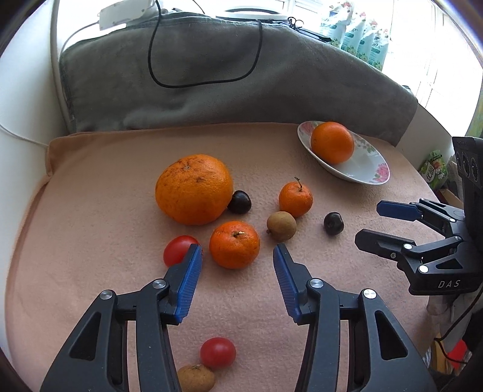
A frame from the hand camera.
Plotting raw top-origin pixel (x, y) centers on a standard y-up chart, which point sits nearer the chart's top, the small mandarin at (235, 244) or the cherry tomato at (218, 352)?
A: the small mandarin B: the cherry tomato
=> B
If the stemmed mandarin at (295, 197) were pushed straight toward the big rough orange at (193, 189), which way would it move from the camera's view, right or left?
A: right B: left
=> B
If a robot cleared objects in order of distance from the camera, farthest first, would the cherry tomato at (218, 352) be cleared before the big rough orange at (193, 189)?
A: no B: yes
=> A
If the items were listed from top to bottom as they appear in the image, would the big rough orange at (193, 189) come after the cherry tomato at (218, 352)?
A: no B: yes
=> A
